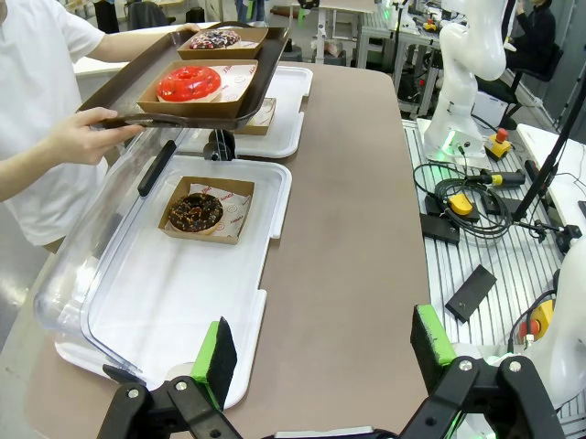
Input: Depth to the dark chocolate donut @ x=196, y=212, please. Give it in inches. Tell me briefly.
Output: The distance from the camera to the dark chocolate donut @ x=196, y=212 is 21.7in.
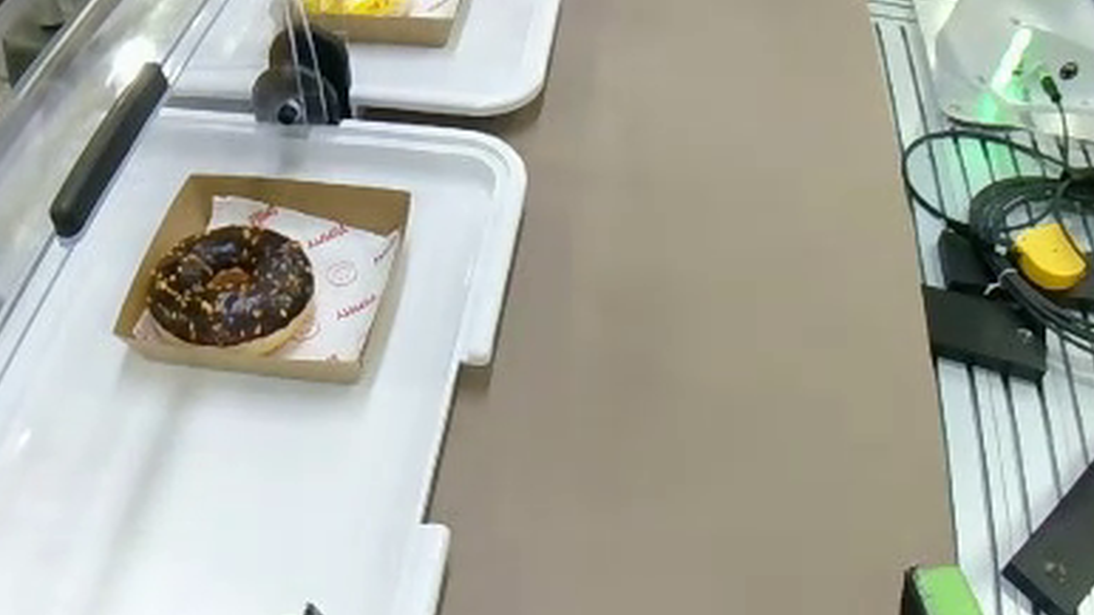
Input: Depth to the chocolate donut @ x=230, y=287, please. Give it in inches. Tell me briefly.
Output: The distance from the camera to the chocolate donut @ x=230, y=287 is 21.6in.
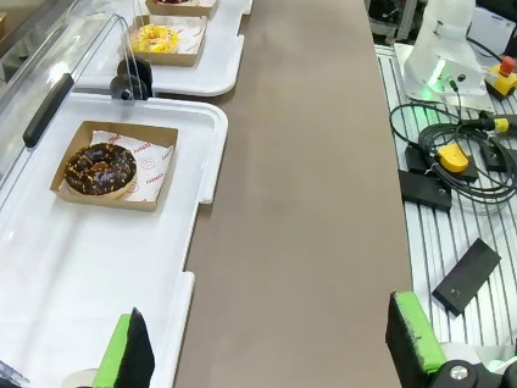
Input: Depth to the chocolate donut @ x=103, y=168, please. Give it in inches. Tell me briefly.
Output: The distance from the camera to the chocolate donut @ x=103, y=168 is 21.7in.
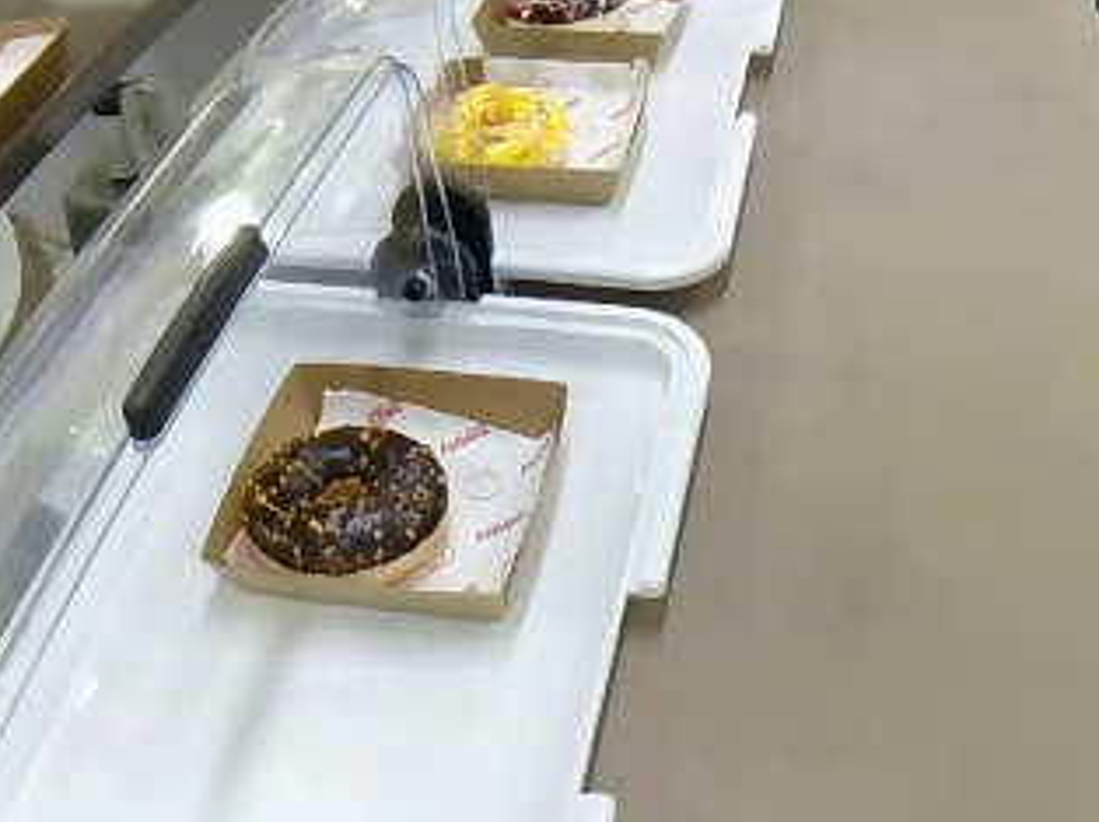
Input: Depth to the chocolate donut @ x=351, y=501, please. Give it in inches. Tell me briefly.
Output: The distance from the camera to the chocolate donut @ x=351, y=501 is 21.7in.
